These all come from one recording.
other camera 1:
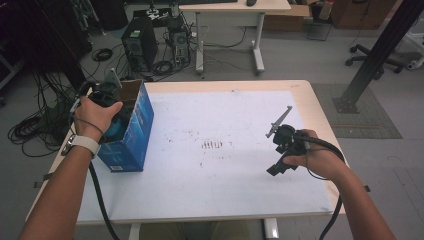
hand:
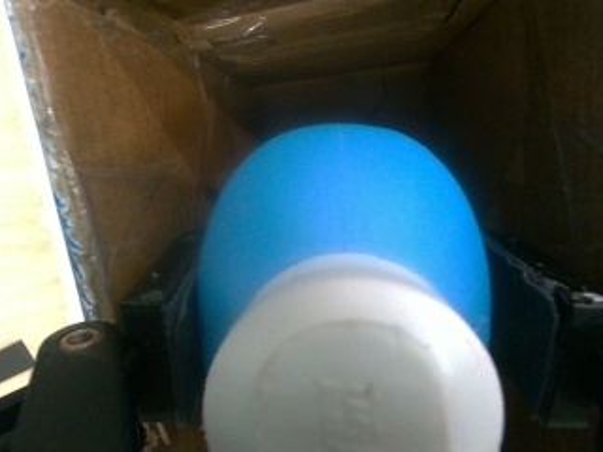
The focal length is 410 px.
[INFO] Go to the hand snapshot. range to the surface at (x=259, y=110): 21cm
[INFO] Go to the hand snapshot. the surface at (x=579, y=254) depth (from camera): 8cm
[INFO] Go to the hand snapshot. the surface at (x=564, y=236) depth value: 8cm
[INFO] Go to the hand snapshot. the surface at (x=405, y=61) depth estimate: 20cm
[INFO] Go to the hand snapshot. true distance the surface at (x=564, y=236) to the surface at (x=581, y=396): 3cm
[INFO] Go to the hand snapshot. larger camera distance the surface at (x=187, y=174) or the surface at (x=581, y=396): The surface at (x=187, y=174)
